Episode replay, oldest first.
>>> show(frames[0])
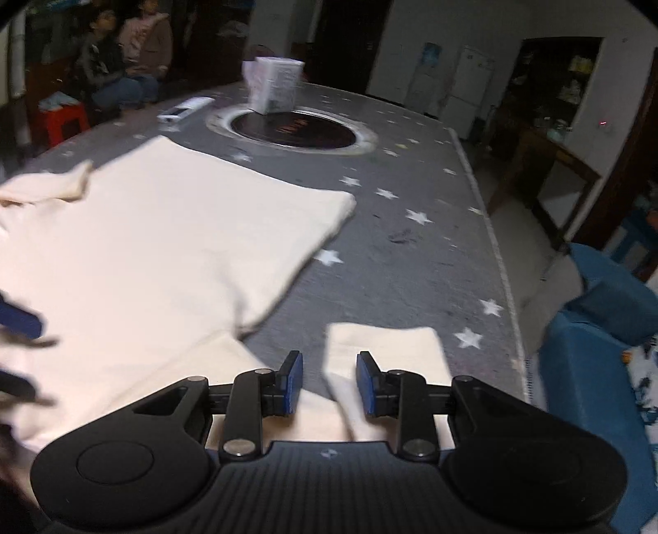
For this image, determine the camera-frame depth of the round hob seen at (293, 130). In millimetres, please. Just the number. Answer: 486
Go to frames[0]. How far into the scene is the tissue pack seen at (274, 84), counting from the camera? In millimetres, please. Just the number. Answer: 493
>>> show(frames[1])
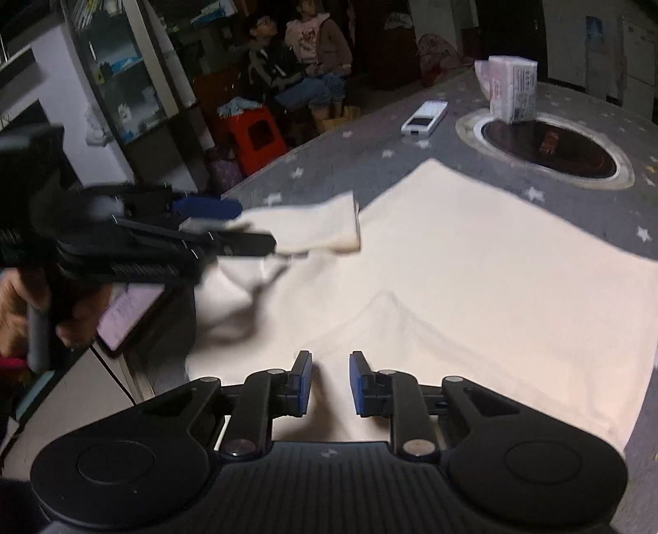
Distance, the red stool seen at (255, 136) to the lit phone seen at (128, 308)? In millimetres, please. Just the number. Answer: 1820
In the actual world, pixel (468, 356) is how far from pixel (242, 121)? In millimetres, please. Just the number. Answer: 1933
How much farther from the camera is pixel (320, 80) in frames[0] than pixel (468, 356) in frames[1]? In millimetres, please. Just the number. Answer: 3791
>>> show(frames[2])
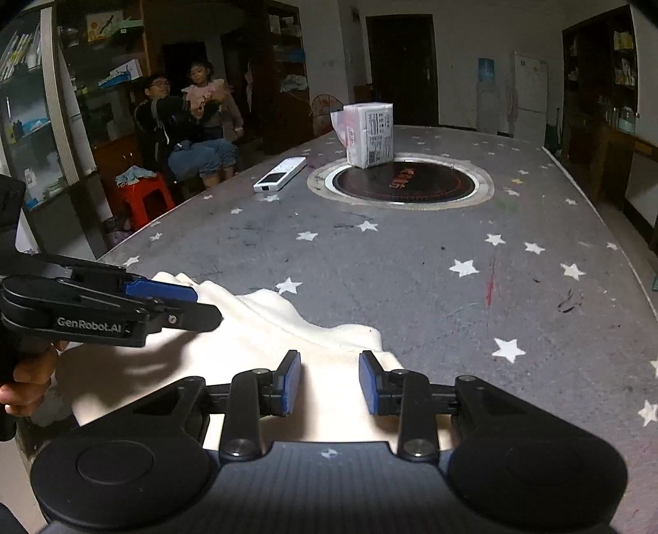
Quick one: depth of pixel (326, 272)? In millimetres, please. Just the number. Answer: 268
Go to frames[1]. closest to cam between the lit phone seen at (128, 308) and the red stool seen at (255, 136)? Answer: lit phone
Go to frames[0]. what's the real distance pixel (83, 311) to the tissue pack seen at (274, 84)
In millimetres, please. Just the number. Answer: 533
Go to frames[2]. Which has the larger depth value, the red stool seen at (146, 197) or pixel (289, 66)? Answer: pixel (289, 66)
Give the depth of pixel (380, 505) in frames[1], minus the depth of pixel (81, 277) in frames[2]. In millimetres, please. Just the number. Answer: -121
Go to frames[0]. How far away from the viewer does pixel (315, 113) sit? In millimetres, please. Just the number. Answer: 597
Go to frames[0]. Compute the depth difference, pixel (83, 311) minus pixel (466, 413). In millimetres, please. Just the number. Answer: 80
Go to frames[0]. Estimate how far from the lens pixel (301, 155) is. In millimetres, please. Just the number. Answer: 392
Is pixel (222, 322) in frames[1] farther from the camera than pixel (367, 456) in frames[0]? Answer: Yep
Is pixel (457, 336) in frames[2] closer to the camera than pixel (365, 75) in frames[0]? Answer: Yep
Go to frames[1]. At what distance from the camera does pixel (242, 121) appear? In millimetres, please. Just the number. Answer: 1657
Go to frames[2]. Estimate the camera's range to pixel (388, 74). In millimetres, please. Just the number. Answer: 3797
